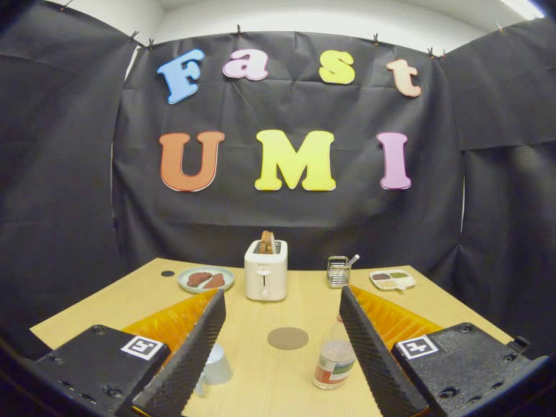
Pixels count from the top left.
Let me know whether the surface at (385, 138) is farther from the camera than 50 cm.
yes
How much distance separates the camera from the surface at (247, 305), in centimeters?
Roughly 60.7 cm.
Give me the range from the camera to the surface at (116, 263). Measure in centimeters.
It's roughly 98.0 cm from the lens.
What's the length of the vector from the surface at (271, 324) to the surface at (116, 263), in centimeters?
Close to 94.0 cm.
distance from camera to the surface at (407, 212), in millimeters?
Depth: 985 mm.
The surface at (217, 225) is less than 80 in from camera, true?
yes
